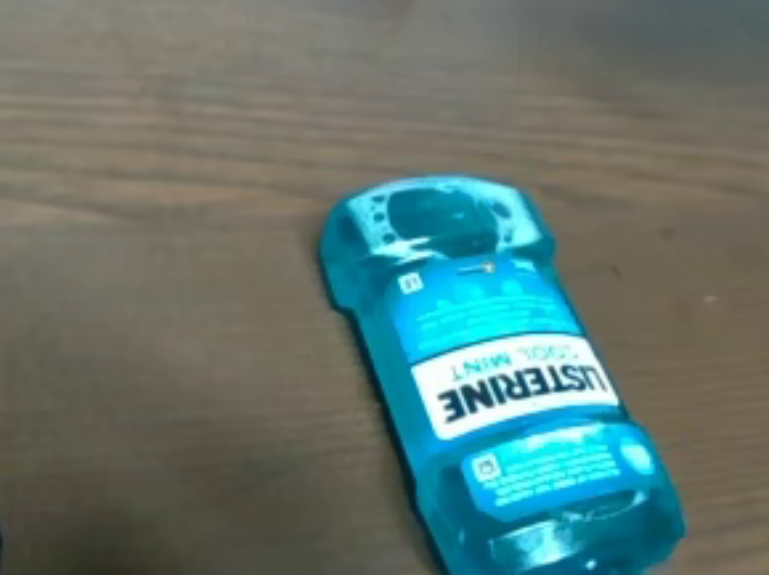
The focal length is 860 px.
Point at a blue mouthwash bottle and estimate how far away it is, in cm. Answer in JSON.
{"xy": [550, 512], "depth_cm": 20.9}
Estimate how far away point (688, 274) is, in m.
0.340
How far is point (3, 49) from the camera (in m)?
0.351
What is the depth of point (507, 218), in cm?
28.5
